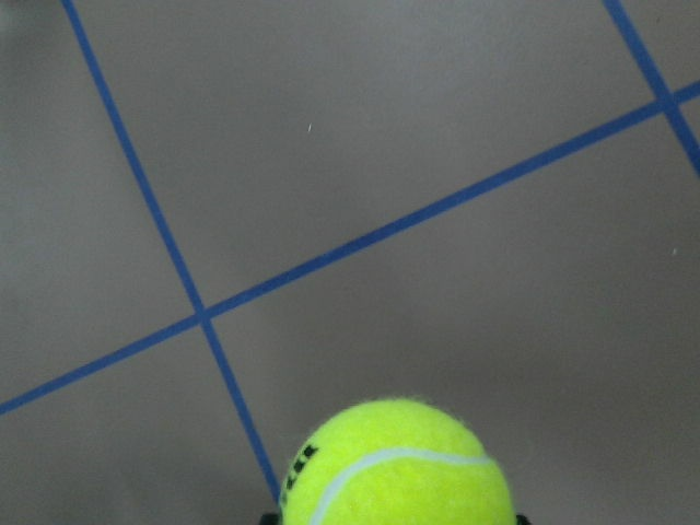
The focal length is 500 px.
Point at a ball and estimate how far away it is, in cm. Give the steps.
Pixel: (389, 462)
Opposite edges: (293, 461), (494, 461)
Span in the image = 494 - 293 = 201 px
True span ≈ 6.0 cm
Distance from the camera = focal length * true span / span in the image = 500 * 6.0 / 201 = 14.9 cm
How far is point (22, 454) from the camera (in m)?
0.479
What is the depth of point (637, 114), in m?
0.356
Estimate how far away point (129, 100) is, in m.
0.452
